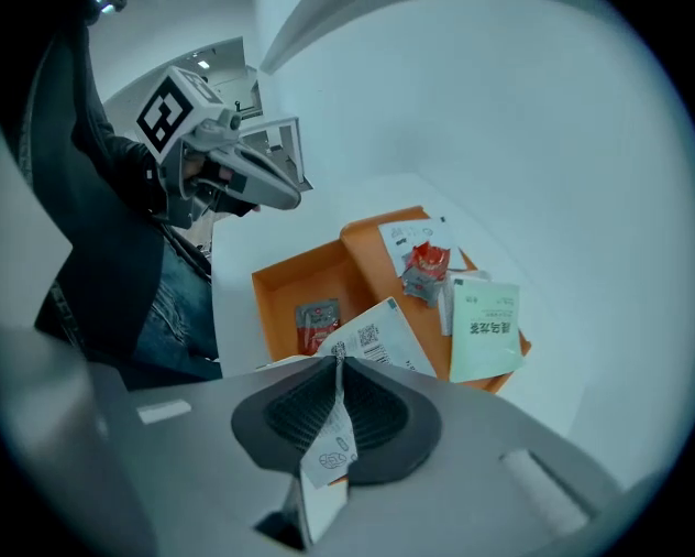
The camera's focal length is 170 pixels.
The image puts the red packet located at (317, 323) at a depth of 214 millimeters.
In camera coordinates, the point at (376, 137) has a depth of 548 millimeters.
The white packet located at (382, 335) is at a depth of 115 millimeters.
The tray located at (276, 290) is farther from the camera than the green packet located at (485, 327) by 108 millimeters.
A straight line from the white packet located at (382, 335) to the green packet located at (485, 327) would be 113 millimeters long.
